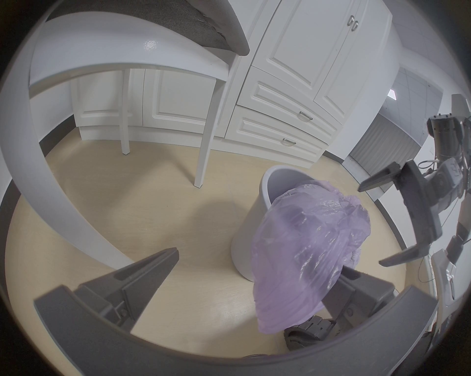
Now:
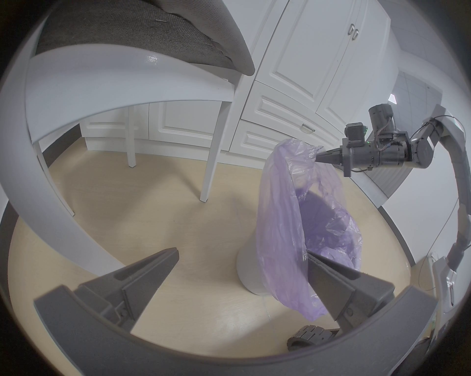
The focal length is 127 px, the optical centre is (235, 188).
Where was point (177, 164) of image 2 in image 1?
[171, 151]
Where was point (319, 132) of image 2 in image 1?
[316, 120]
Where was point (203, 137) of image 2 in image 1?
[197, 123]
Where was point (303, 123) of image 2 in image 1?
[301, 111]
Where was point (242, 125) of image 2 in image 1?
[237, 111]
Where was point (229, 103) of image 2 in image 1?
[224, 83]
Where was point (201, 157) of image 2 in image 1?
[195, 143]
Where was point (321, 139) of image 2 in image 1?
[318, 127]
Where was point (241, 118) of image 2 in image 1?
[237, 104]
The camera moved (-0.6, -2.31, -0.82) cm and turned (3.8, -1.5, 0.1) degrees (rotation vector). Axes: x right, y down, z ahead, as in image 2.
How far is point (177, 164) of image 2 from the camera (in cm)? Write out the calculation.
Match in image 1: (171, 151)
Lens distortion: too large to triangulate
Depth by eye ≈ 58.2 cm
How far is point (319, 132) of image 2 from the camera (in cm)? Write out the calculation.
Match in image 1: (316, 120)
Lens distortion: too large to triangulate
Depth by eye ≈ 65.8 cm
